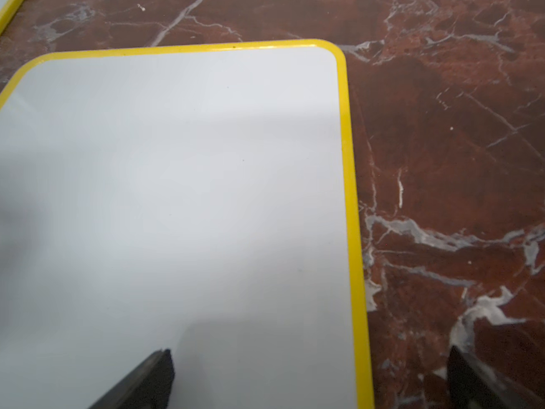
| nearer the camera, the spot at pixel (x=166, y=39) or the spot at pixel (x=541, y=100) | spot at pixel (x=541, y=100) |
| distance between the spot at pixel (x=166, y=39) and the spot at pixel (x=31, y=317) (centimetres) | 17.4 |
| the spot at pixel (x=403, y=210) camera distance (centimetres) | 12.2 |
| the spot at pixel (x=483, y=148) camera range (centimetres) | 12.9 |
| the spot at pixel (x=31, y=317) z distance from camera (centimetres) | 12.9 |
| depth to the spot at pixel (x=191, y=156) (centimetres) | 15.4 |
